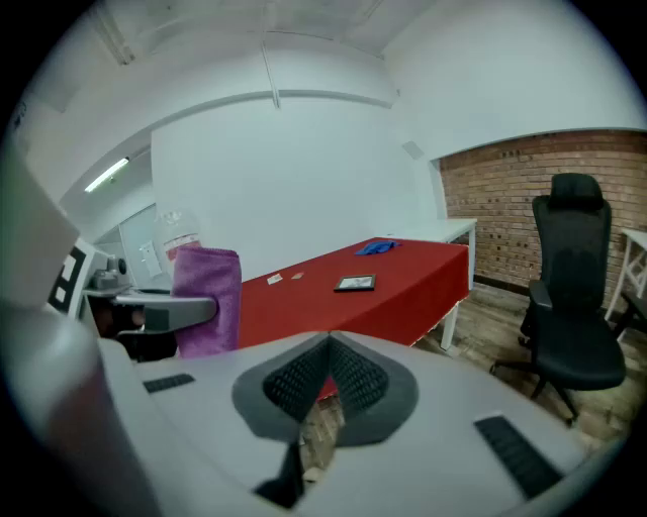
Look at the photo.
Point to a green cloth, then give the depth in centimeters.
Green cloth not found.
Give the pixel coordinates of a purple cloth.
x=210, y=272
